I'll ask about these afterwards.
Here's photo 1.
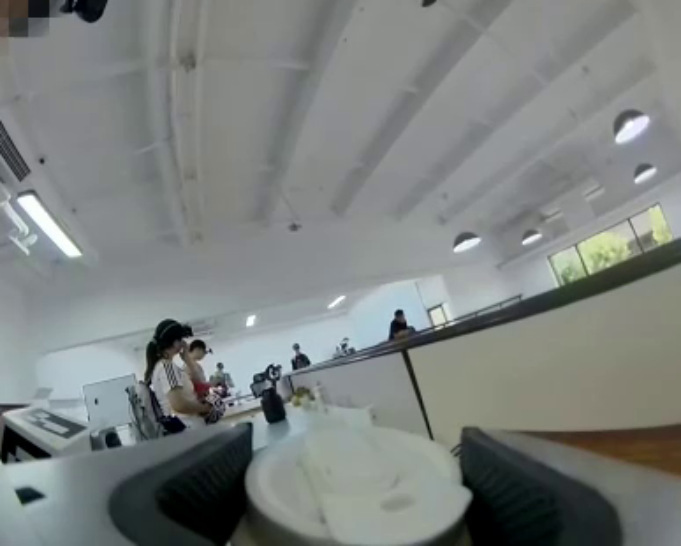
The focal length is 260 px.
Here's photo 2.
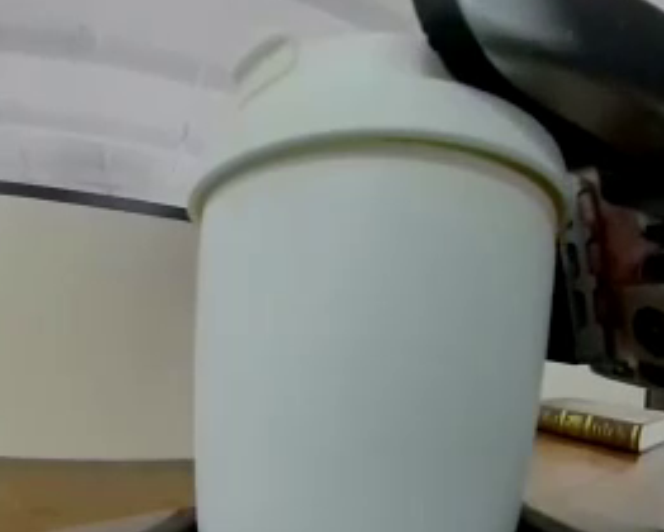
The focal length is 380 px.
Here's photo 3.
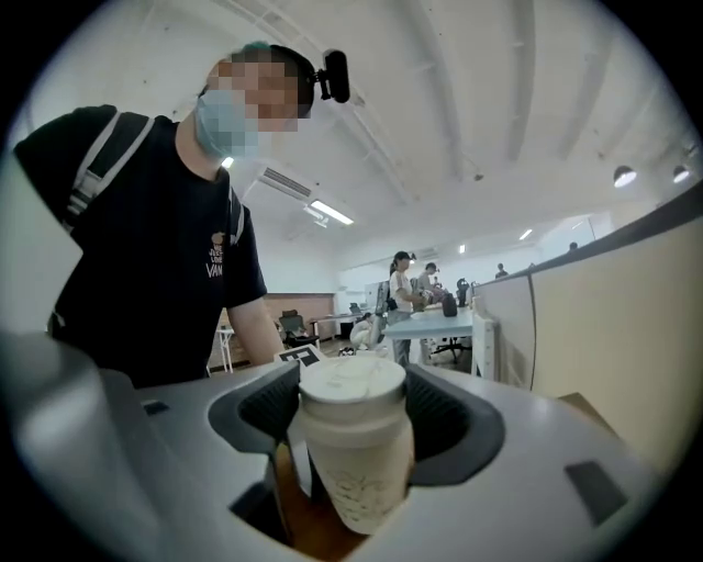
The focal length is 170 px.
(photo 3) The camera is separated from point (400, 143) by 8 ft.
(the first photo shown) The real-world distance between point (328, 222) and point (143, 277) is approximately 11 ft.
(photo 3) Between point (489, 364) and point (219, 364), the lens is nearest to point (489, 364).
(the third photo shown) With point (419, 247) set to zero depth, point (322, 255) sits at 3 ft.
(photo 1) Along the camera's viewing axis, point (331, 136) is 11 ft out.
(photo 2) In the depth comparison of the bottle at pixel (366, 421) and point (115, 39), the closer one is the bottle at pixel (366, 421).
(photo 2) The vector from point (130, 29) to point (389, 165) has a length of 14 ft.
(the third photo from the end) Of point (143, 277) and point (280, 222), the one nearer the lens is point (143, 277).
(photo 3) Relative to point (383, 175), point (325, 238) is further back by 7 ft.
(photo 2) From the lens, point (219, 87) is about 13 ft away.
